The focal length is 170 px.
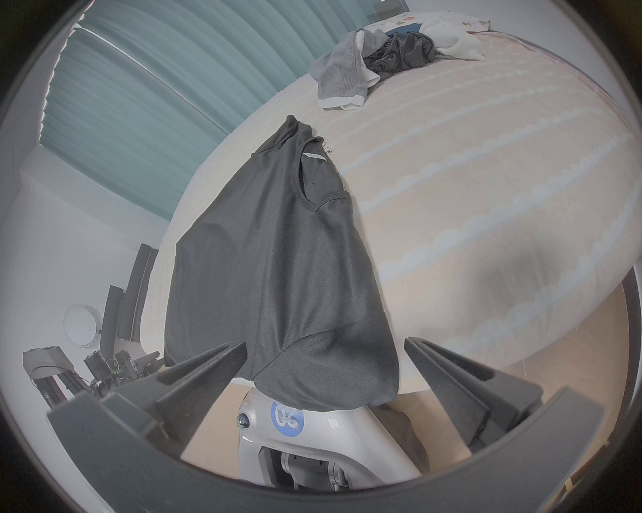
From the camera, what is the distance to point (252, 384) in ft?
0.588

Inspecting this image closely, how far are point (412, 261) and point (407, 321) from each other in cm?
4.9

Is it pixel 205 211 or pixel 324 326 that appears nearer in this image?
pixel 324 326

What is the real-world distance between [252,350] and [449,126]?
0.367 meters

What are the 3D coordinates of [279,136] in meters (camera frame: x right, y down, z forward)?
(-0.092, -0.267, 0.335)

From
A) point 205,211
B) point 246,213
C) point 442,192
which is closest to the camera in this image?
point 442,192

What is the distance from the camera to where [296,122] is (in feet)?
1.061

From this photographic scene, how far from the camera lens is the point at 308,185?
0.236 m

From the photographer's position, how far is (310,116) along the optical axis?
0.354m

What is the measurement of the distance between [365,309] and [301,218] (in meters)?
0.139

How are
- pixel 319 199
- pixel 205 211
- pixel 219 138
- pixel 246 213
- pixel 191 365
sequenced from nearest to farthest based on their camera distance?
pixel 191 365 → pixel 319 199 → pixel 246 213 → pixel 205 211 → pixel 219 138

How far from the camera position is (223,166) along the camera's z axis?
60.4 centimetres

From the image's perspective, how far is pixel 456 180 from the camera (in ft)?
0.432

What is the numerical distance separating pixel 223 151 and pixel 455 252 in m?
1.137

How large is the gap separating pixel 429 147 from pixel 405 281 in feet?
0.524

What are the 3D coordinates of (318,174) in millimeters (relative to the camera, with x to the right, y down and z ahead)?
(-4, -114, 228)

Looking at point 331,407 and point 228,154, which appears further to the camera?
point 228,154

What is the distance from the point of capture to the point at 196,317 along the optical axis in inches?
11.25

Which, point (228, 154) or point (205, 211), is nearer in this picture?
point (205, 211)

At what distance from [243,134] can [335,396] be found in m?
1.026

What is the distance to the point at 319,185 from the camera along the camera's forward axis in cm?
22.1

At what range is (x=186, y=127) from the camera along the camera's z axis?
1097mm

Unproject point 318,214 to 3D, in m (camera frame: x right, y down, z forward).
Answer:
(-0.003, -0.049, 0.197)
